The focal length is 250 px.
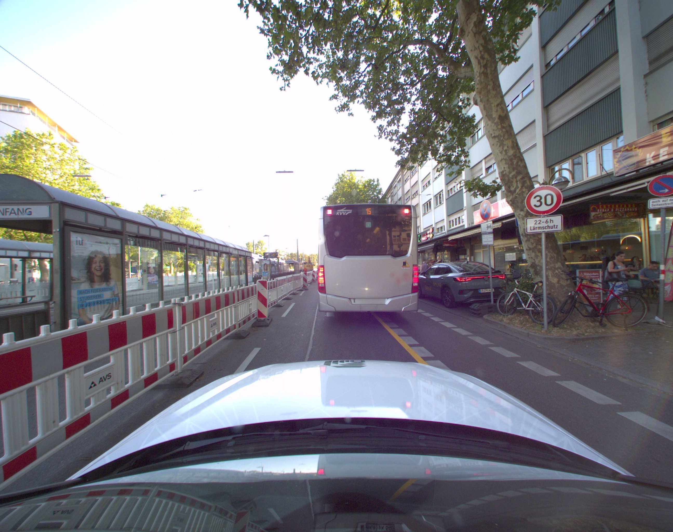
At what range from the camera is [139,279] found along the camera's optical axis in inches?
115

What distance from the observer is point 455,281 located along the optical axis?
27.4ft

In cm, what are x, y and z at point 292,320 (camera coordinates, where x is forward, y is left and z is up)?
(719, 139, -157)

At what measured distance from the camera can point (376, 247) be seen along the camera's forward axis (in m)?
6.18

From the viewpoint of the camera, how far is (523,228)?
17.6 ft

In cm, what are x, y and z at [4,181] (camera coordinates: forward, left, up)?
(431, 577, 140)

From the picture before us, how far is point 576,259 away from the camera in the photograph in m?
16.5

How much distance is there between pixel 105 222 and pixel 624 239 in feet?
67.8

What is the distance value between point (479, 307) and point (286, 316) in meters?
5.68

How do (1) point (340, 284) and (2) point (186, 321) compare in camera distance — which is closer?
(2) point (186, 321)

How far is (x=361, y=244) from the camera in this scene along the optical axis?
6179mm

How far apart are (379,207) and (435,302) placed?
5.58m

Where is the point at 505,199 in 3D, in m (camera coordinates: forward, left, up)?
(6.13, -4.01, 1.56)

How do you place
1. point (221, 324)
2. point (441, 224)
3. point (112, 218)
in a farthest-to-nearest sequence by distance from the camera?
point (441, 224)
point (112, 218)
point (221, 324)

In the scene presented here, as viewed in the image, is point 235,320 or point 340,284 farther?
point 340,284

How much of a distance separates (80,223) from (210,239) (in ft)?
20.4

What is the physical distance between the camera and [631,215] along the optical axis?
824 centimetres

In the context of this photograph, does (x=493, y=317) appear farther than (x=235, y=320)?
Yes

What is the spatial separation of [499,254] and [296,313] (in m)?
14.6

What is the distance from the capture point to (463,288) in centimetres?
815

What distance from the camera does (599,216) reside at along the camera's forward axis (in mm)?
8277

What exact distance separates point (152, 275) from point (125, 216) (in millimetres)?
4486

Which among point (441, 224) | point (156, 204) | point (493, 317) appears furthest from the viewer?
point (441, 224)
